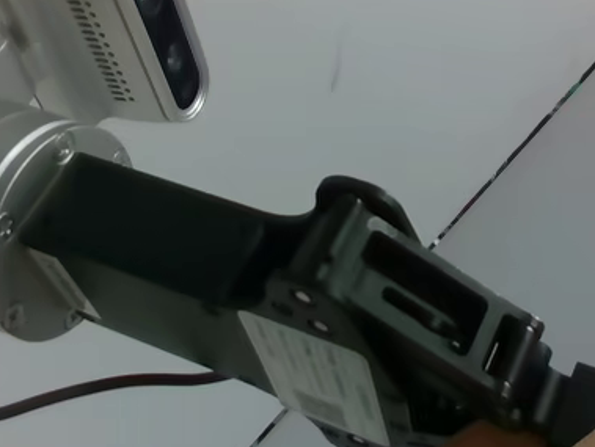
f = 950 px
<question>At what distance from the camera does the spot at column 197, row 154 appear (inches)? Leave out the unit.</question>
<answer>28.2</answer>
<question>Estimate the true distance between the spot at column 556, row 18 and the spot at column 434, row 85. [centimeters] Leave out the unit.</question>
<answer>11.5</answer>
